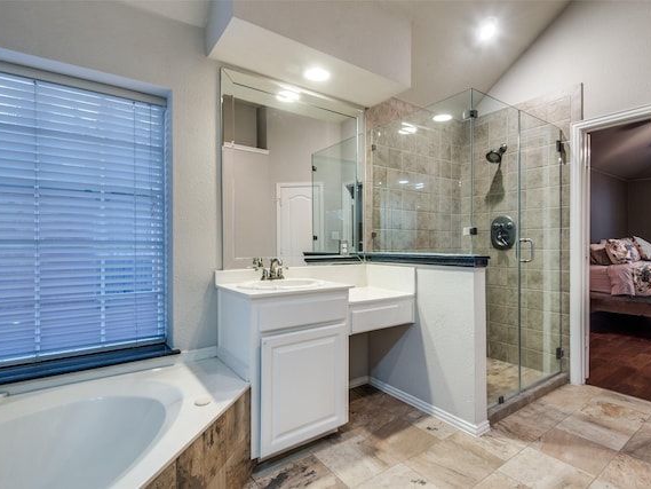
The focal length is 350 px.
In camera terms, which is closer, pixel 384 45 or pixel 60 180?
pixel 60 180

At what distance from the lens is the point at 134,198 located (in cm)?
199

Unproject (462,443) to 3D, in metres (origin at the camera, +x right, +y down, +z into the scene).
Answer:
(0.73, 1.05, 1.81)

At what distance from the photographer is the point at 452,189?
295cm

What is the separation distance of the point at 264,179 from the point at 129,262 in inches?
36.3

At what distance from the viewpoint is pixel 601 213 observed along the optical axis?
5.58 m

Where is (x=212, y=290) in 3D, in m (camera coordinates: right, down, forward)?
(-0.66, 0.27, 2.05)

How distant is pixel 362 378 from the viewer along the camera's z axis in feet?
8.60

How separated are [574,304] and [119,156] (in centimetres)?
325

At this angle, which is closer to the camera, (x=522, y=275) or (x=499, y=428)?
(x=499, y=428)

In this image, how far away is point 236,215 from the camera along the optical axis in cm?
214

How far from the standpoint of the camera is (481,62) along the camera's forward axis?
9.21 ft

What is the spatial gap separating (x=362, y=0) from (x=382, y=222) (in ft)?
4.87

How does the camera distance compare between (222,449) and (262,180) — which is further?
(262,180)

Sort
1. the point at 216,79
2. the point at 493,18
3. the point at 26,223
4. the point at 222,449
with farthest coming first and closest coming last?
the point at 493,18 → the point at 216,79 → the point at 26,223 → the point at 222,449

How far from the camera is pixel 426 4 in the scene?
223cm

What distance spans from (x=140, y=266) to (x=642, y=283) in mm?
5090

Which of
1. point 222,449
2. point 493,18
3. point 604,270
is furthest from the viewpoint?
point 604,270

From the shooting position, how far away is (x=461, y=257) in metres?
1.93

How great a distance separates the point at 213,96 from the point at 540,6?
246 cm

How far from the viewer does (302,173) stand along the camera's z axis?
7.91ft

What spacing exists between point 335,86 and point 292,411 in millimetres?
2000

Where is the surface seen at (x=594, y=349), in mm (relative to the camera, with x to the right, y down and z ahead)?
(2780, 1088, 3491)
